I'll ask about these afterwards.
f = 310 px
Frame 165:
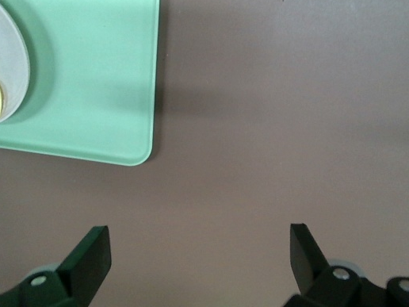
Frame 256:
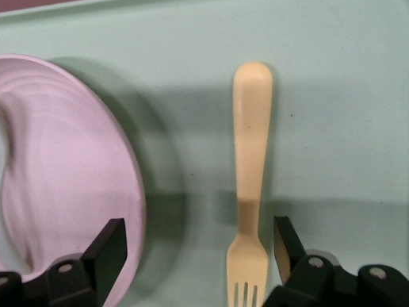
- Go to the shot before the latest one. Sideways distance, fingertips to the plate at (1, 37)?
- The horizontal offset in the image from the tool tip to the plate at (1, 37) is 27.1 centimeters to the left.
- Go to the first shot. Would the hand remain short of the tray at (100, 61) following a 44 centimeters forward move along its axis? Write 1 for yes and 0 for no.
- 0
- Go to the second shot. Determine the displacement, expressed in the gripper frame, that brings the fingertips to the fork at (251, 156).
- My fingers reach the fork at (251, 156) once I move 2.9 centimeters to the right, 3.5 centimeters up and 1.8 centimeters forward.
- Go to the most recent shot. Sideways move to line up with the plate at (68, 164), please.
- In the left-right direction, the plate at (68, 164) is displaced from the claw by 10.2 centimeters to the left.
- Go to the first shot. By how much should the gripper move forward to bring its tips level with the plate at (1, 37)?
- Measured along the approach axis, the fingertips are short of the plate at (1, 37) by 24.9 centimeters.
